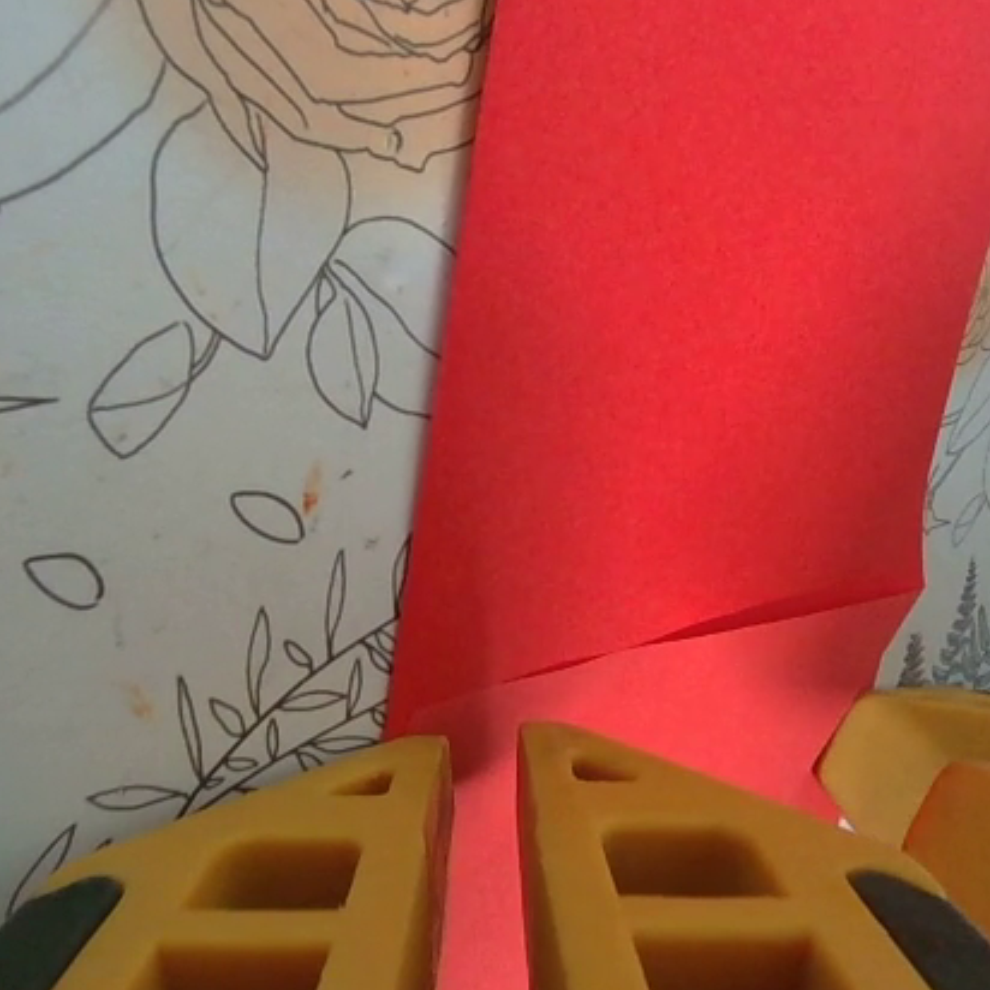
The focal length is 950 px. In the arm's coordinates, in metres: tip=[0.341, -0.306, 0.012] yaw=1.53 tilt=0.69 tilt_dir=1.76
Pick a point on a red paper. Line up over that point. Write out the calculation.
Red paper: pixel (772, 54)
Where the gripper would land: (464, 761)
Offset right in the image ≈ 0.039 m
Offset up in the image ≈ 0.068 m
Image right, in the arm's axes = (cos(yaw), sin(yaw)) = (cos(1.53), sin(1.53)) = (0.041, 0.999)
Image up, in the arm's axes = (-sin(yaw), cos(yaw)) = (-0.999, 0.041)
Move = offset right * image right + offset up * image up = 0.039 * (0.041, 0.999) + 0.068 * (-0.999, 0.041) = (-0.066, 0.042) m
Goal = tip + move = (0.341, -0.306) + (-0.066, 0.042) = (0.275, -0.264) m
Distance to move = sqrt((-0.066)^2 + 0.042^2) = 0.078 m
Lined up already (within 0.02 m)? 0.078 >= 0.02, so no
